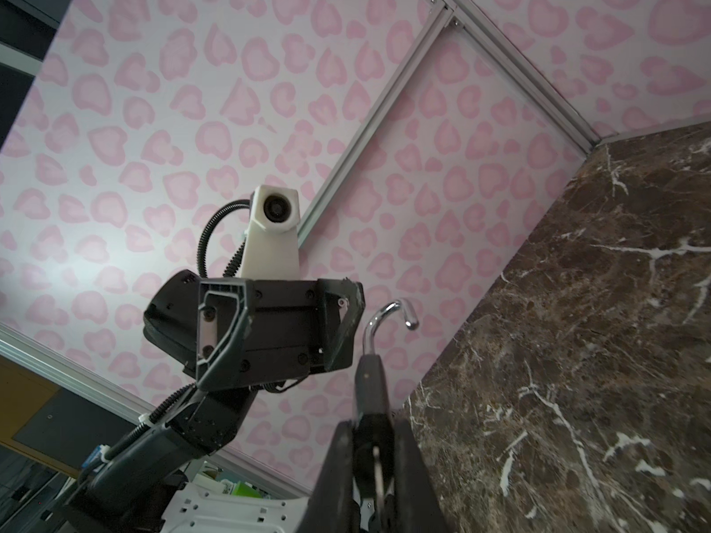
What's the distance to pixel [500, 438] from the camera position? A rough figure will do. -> About 40 cm
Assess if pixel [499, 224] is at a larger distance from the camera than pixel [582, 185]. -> Yes
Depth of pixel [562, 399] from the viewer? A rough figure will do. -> About 36 cm
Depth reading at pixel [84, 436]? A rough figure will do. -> About 75 cm
